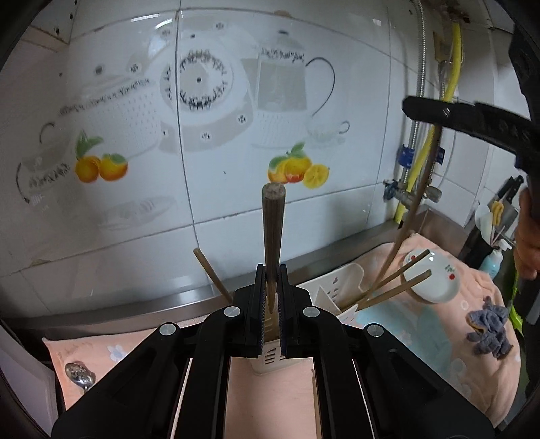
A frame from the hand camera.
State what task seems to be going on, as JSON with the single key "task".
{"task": "putting utensils into a white holder"}
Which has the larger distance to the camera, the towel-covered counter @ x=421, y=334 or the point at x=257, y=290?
The towel-covered counter @ x=421, y=334
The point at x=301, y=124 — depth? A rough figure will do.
Roughly 24 centimeters
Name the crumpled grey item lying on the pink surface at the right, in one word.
Cloth
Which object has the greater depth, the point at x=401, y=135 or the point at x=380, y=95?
The point at x=401, y=135
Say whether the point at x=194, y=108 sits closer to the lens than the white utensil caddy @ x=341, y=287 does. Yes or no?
Yes
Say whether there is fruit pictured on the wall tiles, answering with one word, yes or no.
Yes
